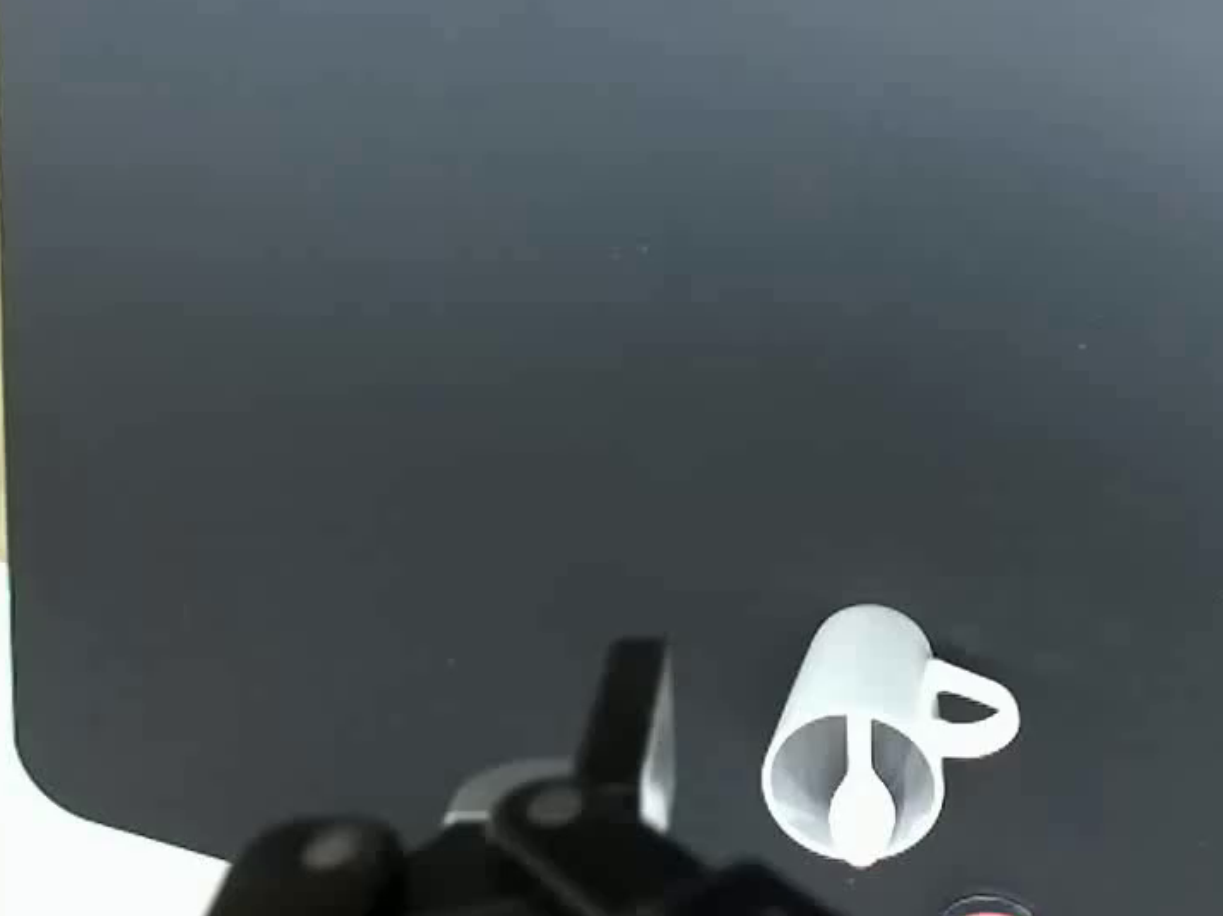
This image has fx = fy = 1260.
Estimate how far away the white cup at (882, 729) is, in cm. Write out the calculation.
Physical span ≈ 11.9 cm
Endpoints: (799, 844), (933, 659)
Span in the image = √((933 - 799)² + (844 - 659)²) = 228 px
Depth = focal length · physical span / span in the image = 1260 · 11.9 / 228 = 65.8 cm
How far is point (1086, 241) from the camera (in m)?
0.607
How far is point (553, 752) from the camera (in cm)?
77.0
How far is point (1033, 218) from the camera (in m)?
0.607
